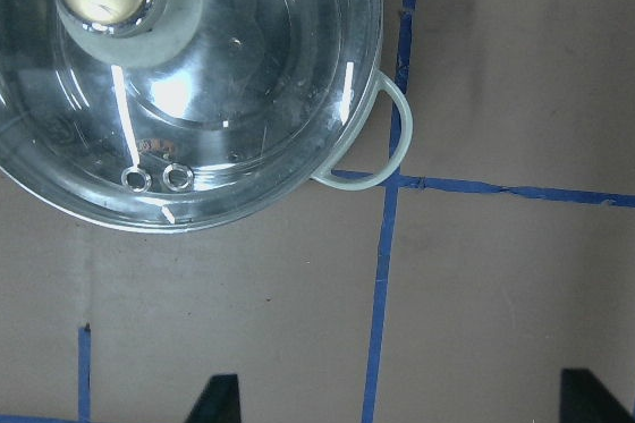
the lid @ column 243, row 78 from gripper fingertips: 8 inches.
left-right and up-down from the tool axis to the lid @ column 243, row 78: Left by 3 inches, up by 4 inches.
